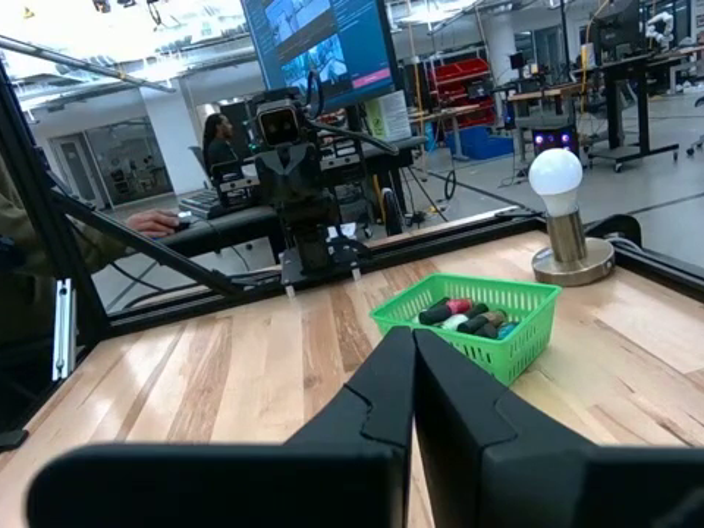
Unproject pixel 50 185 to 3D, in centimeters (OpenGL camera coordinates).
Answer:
(-41.9, 10.9, -67.0)

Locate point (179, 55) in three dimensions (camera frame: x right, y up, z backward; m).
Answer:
(-1.541, 1.873, -4.295)

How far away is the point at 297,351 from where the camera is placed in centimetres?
55.8

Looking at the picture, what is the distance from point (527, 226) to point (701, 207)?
9.686 feet

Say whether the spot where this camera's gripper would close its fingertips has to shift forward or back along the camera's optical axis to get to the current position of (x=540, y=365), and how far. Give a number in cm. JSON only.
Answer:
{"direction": "forward", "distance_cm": 31.2}

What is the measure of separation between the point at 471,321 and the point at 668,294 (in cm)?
21.8

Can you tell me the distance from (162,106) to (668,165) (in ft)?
14.769

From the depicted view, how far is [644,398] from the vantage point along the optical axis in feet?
1.157

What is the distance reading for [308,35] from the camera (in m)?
1.203

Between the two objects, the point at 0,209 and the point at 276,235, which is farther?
the point at 276,235

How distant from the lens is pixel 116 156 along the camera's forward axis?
4366 millimetres

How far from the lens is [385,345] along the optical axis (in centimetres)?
9.5

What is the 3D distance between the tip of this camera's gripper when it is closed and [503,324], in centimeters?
38.9

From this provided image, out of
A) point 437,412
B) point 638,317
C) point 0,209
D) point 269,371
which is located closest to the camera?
point 437,412

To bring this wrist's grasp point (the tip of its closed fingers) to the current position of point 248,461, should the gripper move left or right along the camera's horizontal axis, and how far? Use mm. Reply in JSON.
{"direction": "left", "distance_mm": 21}

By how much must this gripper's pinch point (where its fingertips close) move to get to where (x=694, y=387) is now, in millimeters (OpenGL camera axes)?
(248, -75, -243)

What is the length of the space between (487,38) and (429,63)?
60.2cm

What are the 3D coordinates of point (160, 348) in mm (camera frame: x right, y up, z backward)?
(-262, -116, -658)

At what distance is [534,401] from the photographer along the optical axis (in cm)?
37.8

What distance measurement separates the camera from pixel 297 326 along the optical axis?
0.623m

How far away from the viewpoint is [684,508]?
35mm

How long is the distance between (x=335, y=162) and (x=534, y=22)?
474.1 centimetres

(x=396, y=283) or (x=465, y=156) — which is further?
(x=465, y=156)

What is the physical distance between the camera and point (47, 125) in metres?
4.216

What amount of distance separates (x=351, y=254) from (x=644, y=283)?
41.4cm

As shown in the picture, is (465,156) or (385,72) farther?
(465,156)

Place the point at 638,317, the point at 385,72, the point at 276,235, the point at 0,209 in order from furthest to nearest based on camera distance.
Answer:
the point at 276,235, the point at 385,72, the point at 0,209, the point at 638,317
